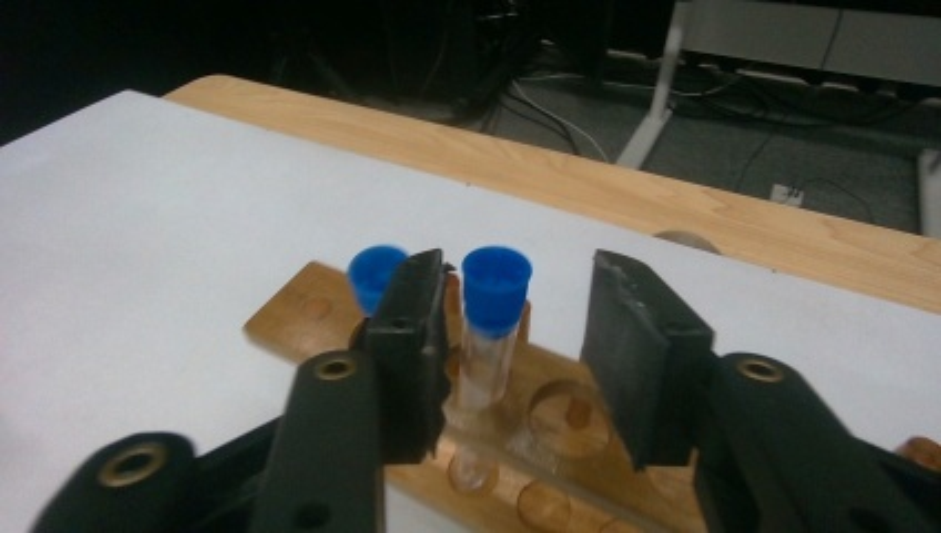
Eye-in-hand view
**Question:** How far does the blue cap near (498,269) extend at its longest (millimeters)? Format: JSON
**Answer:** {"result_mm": 21}

